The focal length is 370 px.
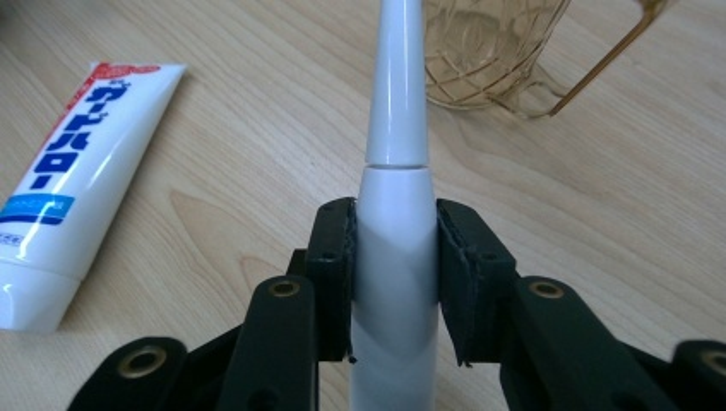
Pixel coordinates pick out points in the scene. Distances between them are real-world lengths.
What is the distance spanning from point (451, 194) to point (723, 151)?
13.2 cm

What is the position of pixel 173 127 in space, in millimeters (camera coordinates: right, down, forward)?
(-107, -44, 211)

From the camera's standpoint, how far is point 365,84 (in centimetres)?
20.9

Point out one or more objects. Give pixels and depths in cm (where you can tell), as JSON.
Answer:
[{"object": "white toothpaste tube", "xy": [83, 172], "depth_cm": 17.3}, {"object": "clear amber cup", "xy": [493, 52]}, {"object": "white electric toothbrush", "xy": [394, 154], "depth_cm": 8.7}]

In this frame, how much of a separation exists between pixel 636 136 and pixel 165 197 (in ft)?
0.798

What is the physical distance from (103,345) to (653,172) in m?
0.273

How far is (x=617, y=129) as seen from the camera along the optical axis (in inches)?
7.35

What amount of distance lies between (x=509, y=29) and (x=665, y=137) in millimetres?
105

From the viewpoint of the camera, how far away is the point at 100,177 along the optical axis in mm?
179

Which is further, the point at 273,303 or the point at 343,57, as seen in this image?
the point at 343,57

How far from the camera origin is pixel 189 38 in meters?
0.233

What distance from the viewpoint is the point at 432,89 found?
7.59 inches

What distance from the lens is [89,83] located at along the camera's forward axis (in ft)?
0.667

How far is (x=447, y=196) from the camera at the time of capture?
183mm

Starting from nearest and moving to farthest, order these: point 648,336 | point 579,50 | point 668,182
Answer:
point 648,336 < point 668,182 < point 579,50

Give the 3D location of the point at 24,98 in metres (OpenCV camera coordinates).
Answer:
(-0.208, -0.066, 0.228)

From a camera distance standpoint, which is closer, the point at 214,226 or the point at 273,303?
the point at 273,303

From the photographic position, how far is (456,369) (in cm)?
15.6
